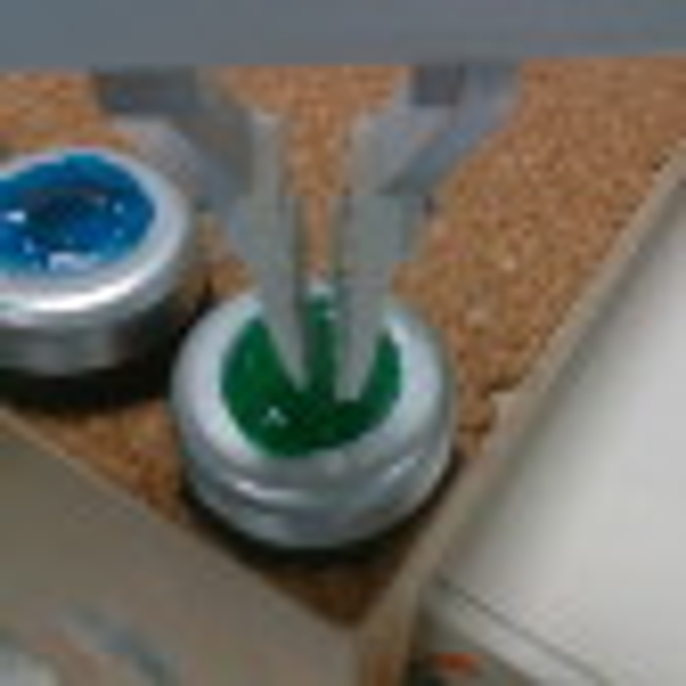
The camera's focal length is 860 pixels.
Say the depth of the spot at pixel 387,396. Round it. 19 cm.
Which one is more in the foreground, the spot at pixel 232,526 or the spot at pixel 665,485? The spot at pixel 232,526.
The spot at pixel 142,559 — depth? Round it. 26 cm.
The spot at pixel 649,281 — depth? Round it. 41 cm.
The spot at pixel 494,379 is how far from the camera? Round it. 24 cm.
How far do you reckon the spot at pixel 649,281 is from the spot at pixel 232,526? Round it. 28 cm.
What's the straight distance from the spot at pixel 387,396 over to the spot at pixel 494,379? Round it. 6 cm.
